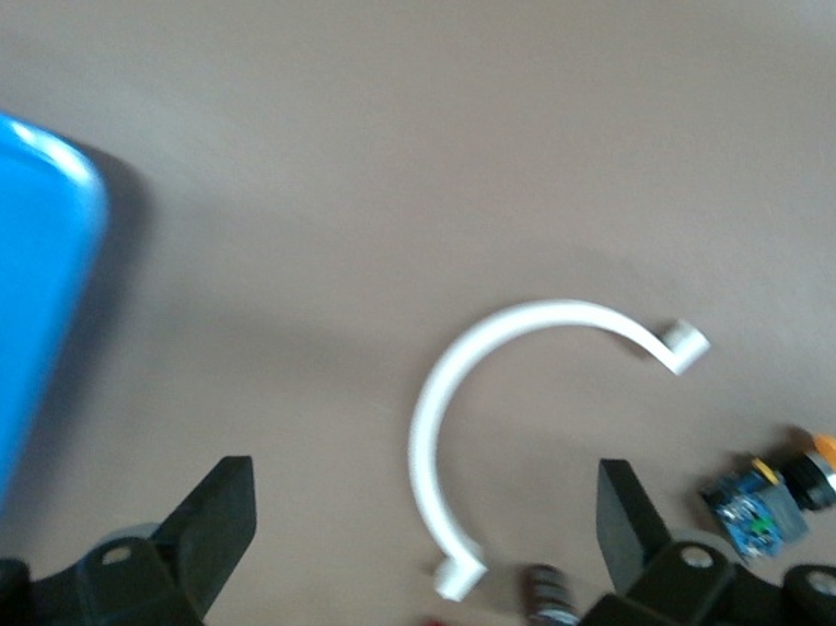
Input: the move, not forward, that aims the claw at the blue tray @ 41,200? Answer in a sentence.
Output: To line the gripper up with the blue tray @ 41,200, it should move 23cm left and 9cm up.
Input: Along the gripper's forward direction, how far do the fingertips have left to the blue tray @ 41,200? Answer in a sentence.
Output: Depth-wise, along the approach, the blue tray @ 41,200 lies in front of the fingers by 17cm.
